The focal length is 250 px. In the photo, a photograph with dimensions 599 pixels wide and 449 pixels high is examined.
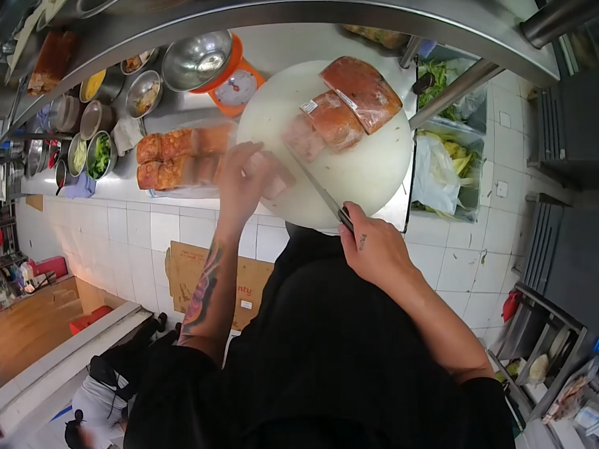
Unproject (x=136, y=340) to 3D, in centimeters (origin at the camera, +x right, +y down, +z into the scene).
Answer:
(-110.2, 76.8, 125.6)

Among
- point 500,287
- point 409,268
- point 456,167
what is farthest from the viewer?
point 500,287

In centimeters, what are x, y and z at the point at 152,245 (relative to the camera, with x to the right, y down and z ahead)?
(-110.0, 14.7, 160.6)

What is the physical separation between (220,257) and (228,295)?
0.253ft

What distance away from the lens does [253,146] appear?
444mm

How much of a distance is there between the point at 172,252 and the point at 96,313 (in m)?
0.878

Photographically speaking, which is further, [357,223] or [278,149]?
[278,149]

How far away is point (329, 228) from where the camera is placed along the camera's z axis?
1.669ft

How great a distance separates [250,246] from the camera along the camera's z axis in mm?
1502

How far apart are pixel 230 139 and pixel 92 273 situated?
216.8 centimetres

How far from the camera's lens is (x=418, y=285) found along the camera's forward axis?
0.315 m

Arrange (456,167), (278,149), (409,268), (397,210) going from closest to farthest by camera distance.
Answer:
(409,268)
(278,149)
(397,210)
(456,167)

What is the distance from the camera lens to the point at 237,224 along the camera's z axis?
411 mm

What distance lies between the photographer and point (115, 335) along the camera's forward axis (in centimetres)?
120.5

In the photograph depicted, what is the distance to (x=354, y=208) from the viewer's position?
39.0 centimetres

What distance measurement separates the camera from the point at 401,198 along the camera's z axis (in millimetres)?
567

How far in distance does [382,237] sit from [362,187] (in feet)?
0.529

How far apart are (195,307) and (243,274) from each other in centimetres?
115.9

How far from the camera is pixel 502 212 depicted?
1.234 metres

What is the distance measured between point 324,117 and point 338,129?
34mm

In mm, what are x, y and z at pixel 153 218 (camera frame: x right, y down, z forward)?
(-1063, -53, 1570)

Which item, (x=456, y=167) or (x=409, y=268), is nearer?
(x=409, y=268)
